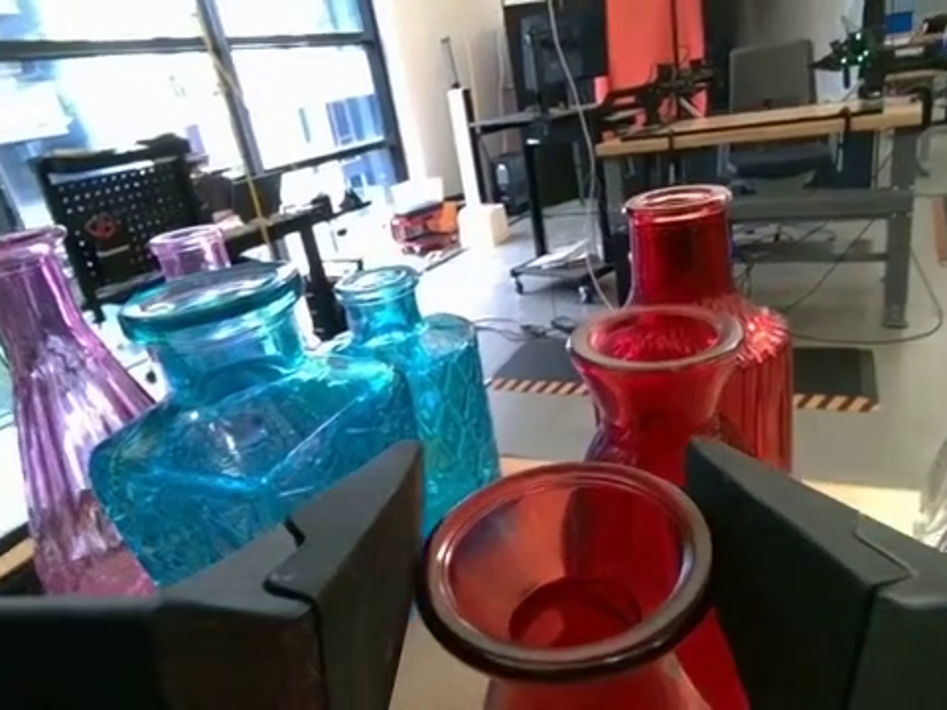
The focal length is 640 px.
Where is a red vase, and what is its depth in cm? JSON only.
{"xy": [559, 612], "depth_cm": 9.9}
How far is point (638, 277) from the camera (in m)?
0.179
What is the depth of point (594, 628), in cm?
9.6
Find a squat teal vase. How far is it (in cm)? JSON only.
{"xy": [429, 346], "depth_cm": 22.5}
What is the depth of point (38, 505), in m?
0.222
